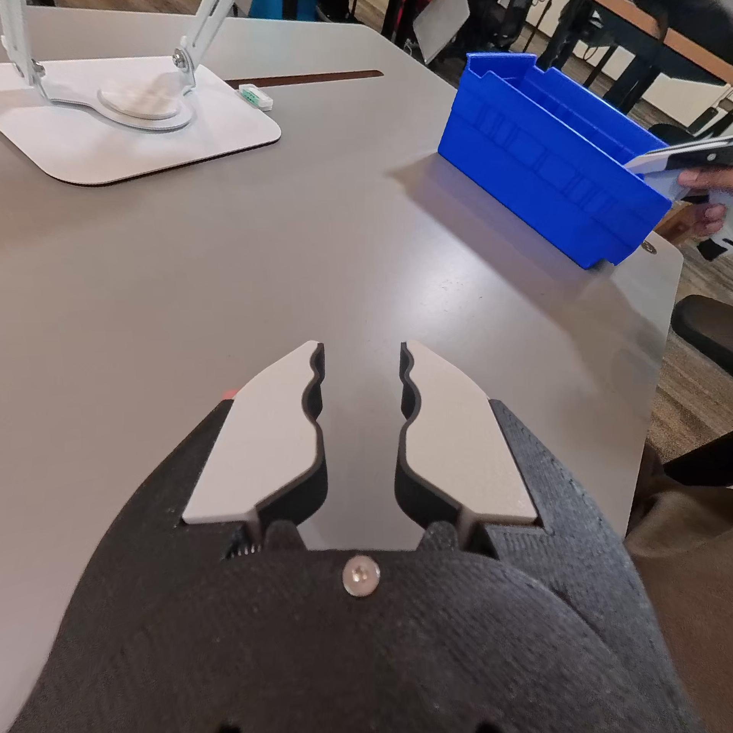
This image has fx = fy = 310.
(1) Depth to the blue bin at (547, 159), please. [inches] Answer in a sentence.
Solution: From where the picture was taken, the blue bin at (547, 159) is about 14.1 in away.
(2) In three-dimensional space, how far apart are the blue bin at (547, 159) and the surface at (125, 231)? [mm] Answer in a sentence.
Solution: In the real scene, the blue bin at (547, 159) and the surface at (125, 231) are separated by 434 mm, point to point.
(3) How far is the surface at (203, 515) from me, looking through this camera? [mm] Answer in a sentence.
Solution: The estimated depth of the surface at (203, 515) from the camera is 62 mm.
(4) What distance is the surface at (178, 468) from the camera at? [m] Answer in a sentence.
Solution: Relative to the camera, the surface at (178, 468) sits at a depth of 0.072 m.
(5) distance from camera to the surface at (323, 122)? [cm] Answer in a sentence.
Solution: From where the picture was taken, the surface at (323, 122) is about 39.2 cm away.
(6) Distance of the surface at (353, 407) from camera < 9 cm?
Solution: no
